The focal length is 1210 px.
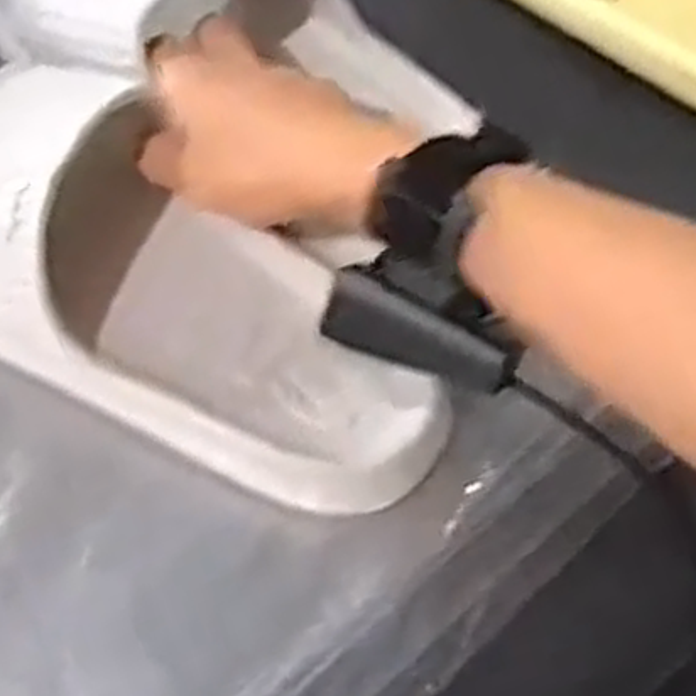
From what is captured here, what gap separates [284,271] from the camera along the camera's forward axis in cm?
46.4

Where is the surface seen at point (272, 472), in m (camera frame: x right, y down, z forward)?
(-0.026, 0.044, 0.424)

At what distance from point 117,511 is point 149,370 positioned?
52mm

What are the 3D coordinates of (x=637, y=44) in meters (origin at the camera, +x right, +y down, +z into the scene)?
(0.128, -0.134, 0.536)

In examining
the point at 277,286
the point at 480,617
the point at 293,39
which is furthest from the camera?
the point at 293,39

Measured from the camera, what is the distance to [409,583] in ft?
1.379

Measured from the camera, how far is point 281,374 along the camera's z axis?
1.470 ft

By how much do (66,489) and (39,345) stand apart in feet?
0.174

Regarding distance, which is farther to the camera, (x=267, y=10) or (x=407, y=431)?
(x=267, y=10)

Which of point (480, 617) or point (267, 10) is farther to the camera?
point (267, 10)

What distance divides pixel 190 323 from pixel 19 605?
0.117 m

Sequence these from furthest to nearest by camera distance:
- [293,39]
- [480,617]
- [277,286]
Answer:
[293,39] → [277,286] → [480,617]

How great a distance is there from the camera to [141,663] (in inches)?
16.08

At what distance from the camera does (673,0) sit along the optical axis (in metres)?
0.549

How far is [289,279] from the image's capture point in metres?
0.464

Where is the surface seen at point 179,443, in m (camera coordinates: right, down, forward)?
(-0.061, 0.034, 0.434)

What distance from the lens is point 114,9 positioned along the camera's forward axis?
0.472 meters

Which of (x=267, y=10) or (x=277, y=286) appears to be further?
(x=267, y=10)

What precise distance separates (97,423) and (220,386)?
0.049 metres

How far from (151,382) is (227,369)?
28 millimetres

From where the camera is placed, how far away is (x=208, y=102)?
1.451 feet

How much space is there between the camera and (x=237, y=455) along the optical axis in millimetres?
426
